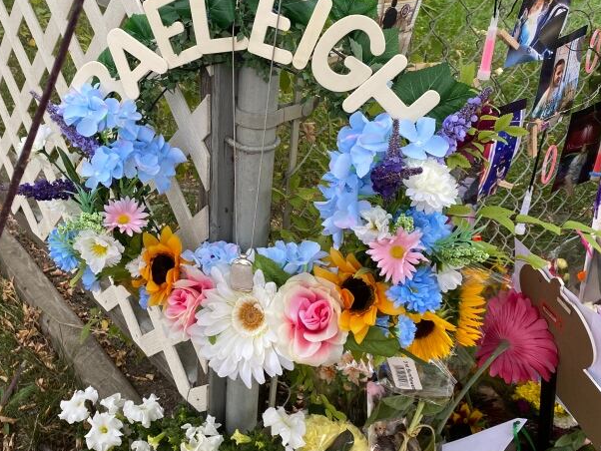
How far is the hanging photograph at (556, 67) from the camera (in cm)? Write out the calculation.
Endpoints: (569, 34), (549, 120)
Real span ≈ 20.1 cm
Span in the image = √((569 - 549)² + (120 - 34)²) = 88 px
Focal length ≈ 570 px
Depth = focal length · real span / span in the image = 570 · 20.1 / 88 = 130.2 cm
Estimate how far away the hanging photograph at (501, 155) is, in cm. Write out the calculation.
Endpoints: (515, 100), (490, 194)
Real span ≈ 21.0 cm
Span in the image = √((515 - 490)² + (194 - 100)²) = 97 px
Depth = focal length · real span / span in the image = 570 · 21.0 / 97 = 123.4 cm
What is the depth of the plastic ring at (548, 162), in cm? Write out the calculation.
Endpoints: (555, 144), (543, 185)
Real span ≈ 11.4 cm
Span in the image = √((555 - 543)² + (185 - 144)²) = 43 px
Depth = focal length · real span / span in the image = 570 · 11.4 / 43 = 151.1 cm
